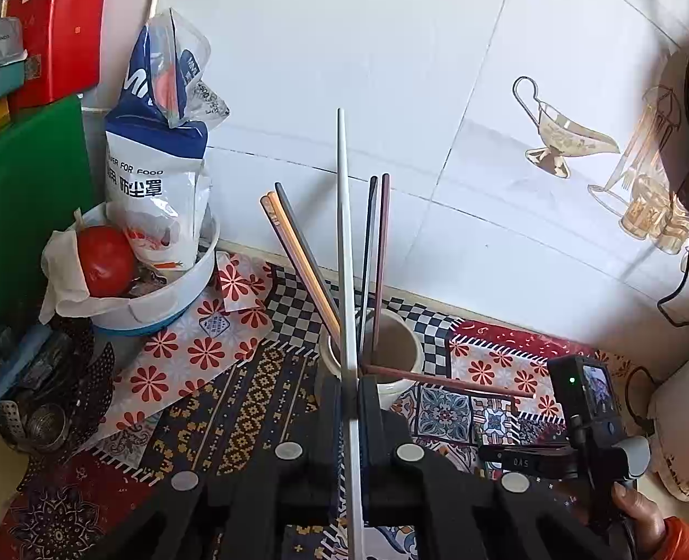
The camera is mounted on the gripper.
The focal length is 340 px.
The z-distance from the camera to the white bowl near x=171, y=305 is 28 centimetres.
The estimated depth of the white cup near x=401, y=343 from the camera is 31 centimetres.
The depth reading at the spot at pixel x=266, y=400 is 32 centimetres.
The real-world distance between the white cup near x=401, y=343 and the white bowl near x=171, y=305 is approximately 22 centimetres.
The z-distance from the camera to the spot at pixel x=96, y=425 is 22 centimetres.
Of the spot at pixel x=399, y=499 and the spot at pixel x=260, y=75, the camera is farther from the spot at pixel x=260, y=75.
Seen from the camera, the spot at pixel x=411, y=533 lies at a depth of 24 centimetres.
